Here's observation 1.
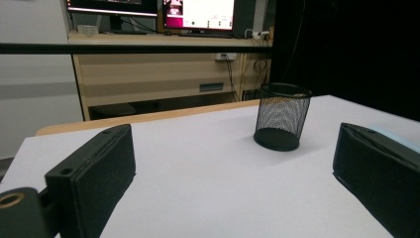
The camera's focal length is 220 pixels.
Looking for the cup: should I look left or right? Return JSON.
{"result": "right"}
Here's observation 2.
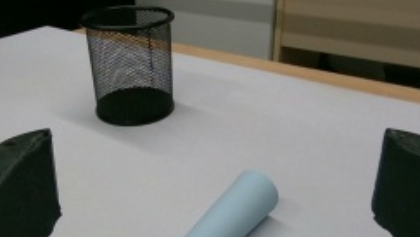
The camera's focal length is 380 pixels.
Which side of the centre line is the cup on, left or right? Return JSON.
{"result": "left"}
